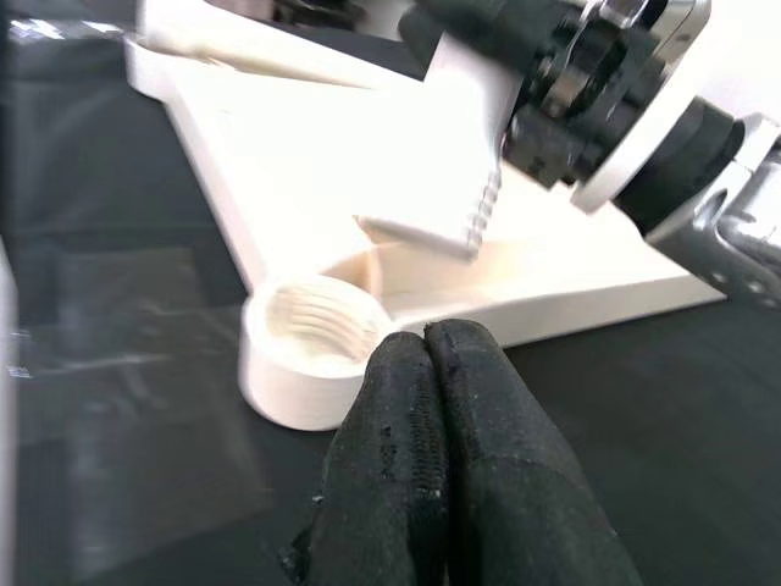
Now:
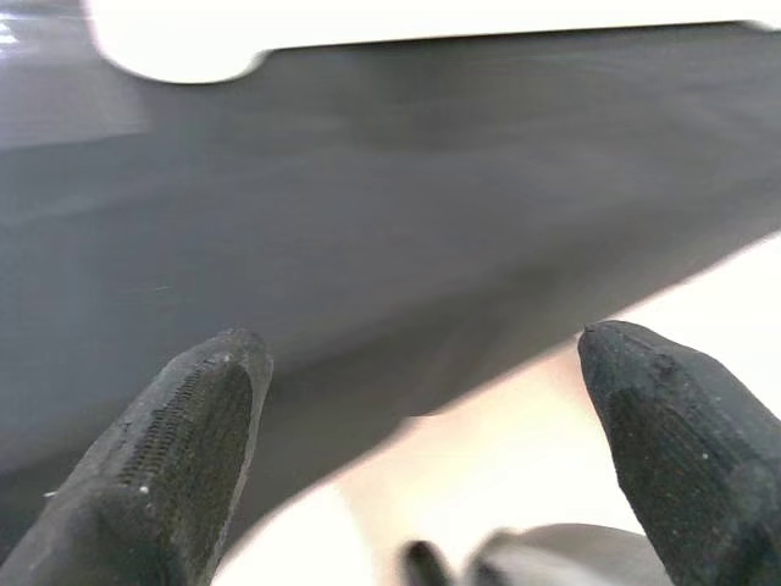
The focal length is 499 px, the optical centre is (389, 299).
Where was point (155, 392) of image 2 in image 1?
on the gripper
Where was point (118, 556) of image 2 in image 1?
on the gripper
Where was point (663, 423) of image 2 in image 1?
on the gripper
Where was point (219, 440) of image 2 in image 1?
on the gripper
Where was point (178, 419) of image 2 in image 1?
on the gripper
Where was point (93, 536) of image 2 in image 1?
on the gripper
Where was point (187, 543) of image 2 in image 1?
on the gripper
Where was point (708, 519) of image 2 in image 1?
on the gripper
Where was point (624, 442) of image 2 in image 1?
on the gripper
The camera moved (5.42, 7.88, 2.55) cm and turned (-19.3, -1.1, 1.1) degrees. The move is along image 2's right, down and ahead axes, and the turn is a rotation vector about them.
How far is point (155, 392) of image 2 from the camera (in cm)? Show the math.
Same point in image 1: it moves with the camera, so can't triangulate
Depth by eye ≈ 7.3 cm
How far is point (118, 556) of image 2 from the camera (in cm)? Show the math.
Same point in image 1: it moves with the camera, so can't triangulate
Depth by eye ≈ 5.7 cm
